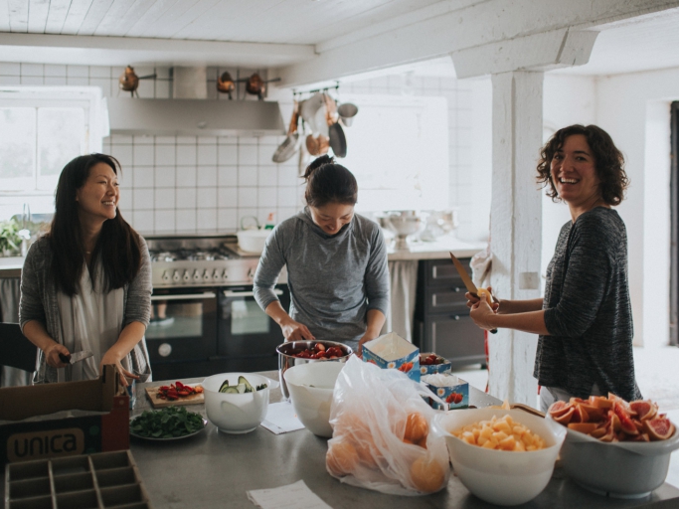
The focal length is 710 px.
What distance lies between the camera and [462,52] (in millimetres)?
3087

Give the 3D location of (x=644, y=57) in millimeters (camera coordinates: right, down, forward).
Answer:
(1927, -1246, 4498)

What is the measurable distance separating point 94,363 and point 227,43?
2.45 metres

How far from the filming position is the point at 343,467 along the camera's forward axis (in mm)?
1542

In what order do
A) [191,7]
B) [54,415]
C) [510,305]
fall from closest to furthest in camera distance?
[54,415] < [510,305] < [191,7]

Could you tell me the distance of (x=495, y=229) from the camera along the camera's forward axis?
3.12m

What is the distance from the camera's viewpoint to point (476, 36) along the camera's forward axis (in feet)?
9.74

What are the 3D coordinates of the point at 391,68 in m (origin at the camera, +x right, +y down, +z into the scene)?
(0.27, -0.96, 3.67)

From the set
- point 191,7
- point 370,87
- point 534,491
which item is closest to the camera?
point 534,491

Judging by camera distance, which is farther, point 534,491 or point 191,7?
point 191,7

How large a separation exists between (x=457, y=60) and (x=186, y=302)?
7.15ft

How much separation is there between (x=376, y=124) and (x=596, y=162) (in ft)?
12.0

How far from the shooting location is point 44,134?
4.86 meters

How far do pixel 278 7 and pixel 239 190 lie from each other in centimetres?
202

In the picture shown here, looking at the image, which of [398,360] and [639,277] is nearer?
[398,360]

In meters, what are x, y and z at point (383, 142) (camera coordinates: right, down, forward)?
(0.34, -0.88, 5.61)

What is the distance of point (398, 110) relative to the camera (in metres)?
5.56

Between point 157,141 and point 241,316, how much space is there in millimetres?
1358

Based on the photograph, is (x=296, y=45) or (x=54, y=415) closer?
(x=54, y=415)

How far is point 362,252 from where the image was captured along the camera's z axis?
2.61m

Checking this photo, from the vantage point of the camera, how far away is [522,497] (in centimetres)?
140

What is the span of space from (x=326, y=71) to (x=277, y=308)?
2070 mm

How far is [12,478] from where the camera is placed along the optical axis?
1.39m
